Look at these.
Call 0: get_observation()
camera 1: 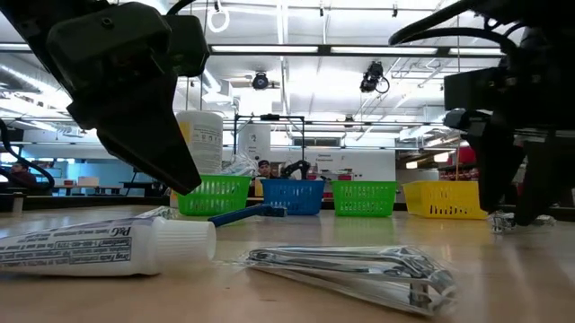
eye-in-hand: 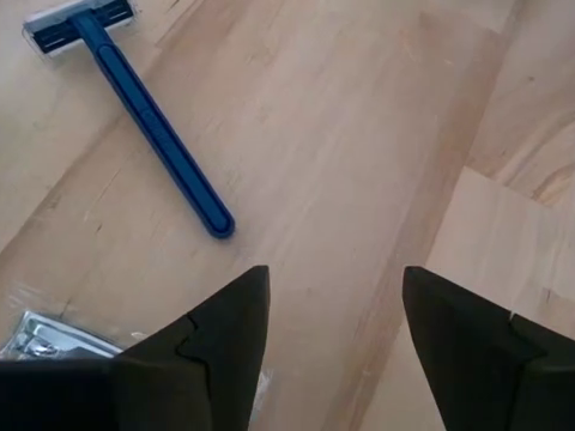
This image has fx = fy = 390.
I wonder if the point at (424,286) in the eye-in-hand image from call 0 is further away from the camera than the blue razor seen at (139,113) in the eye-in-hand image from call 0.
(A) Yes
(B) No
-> B
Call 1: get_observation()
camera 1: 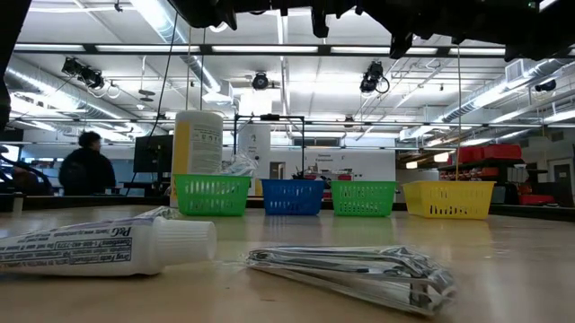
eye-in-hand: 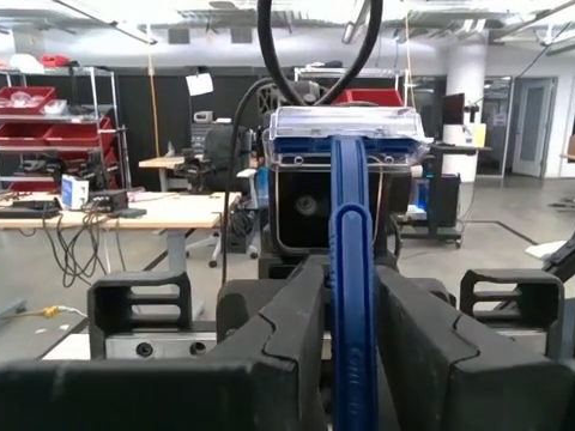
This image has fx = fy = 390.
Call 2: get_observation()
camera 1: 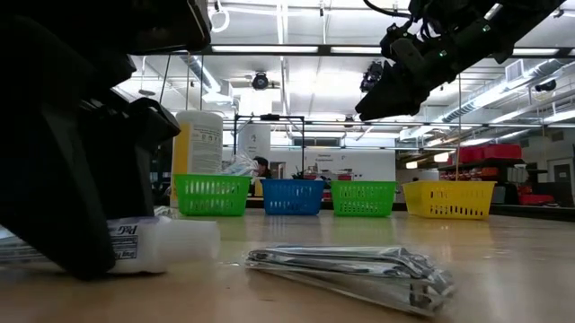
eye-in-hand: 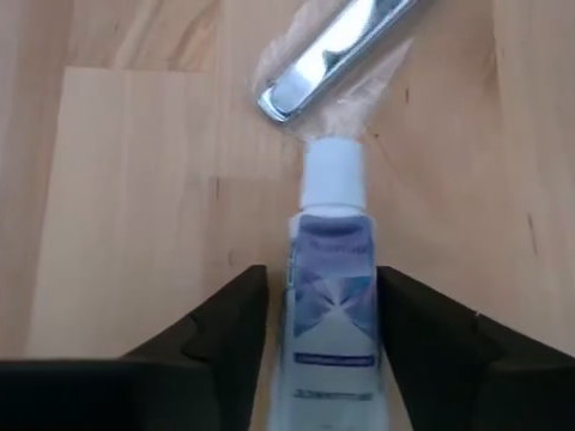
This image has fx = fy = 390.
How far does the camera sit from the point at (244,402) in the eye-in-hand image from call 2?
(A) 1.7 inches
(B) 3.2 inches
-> B
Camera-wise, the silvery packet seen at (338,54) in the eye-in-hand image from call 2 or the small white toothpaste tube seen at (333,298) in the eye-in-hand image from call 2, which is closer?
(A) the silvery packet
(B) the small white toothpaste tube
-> B
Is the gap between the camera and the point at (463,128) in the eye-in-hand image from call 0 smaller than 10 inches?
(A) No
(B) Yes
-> B
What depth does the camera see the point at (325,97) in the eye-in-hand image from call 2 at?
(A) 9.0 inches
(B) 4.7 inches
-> B
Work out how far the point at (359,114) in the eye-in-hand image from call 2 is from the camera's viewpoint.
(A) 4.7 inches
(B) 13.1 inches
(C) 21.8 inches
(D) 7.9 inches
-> A
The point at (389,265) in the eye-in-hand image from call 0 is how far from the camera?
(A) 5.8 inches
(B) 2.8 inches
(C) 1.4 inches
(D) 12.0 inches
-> A
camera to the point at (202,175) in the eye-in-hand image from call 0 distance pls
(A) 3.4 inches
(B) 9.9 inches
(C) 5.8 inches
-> C
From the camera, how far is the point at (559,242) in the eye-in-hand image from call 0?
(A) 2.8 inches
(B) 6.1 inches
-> B
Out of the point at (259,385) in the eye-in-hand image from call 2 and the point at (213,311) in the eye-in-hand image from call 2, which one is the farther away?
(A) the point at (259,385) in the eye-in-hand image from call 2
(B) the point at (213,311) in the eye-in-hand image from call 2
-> A
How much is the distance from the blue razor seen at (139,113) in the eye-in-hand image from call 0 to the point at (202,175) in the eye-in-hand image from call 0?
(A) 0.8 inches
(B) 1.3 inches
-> B
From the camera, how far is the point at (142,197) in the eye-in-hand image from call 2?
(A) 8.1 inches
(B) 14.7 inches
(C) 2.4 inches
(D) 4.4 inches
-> D
